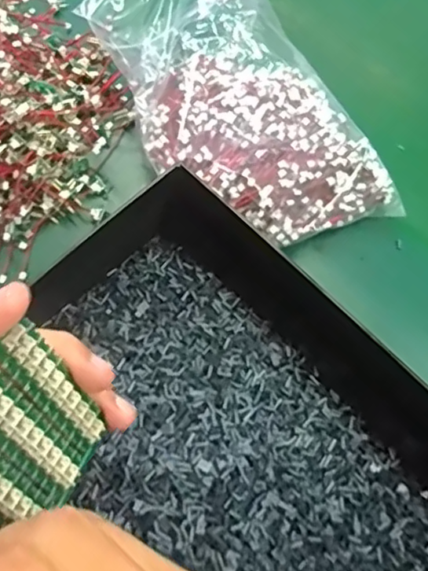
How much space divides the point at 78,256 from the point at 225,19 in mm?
180

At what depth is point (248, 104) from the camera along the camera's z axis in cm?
36.8

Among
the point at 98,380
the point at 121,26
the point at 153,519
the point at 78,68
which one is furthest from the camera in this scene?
the point at 78,68

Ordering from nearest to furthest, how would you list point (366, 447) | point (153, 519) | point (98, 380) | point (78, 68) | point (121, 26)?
point (98, 380)
point (153, 519)
point (366, 447)
point (121, 26)
point (78, 68)

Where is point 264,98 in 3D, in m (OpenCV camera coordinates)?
(0.032, -0.121, 0.370)

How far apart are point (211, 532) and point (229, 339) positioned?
0.088 meters

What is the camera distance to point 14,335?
0.645 feet

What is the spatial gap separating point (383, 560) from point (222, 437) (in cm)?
9.1

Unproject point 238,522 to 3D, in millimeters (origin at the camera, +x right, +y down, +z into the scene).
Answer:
(10, 102, 293)

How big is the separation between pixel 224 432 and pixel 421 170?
77.7 cm

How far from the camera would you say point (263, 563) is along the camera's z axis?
295mm

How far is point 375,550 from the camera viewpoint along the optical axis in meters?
0.306

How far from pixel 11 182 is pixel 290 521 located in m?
0.252

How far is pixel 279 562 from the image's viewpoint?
0.296 m

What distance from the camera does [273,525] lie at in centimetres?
29.8

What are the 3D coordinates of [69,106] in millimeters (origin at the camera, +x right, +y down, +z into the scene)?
(-99, -122, 389)

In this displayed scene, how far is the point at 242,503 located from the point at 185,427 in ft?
0.135

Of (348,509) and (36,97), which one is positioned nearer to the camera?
(348,509)

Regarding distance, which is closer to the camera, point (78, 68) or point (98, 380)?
point (98, 380)

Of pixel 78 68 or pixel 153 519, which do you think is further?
pixel 78 68

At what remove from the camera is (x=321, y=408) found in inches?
12.64

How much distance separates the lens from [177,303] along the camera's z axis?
1.104 feet

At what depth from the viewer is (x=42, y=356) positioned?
0.211 m
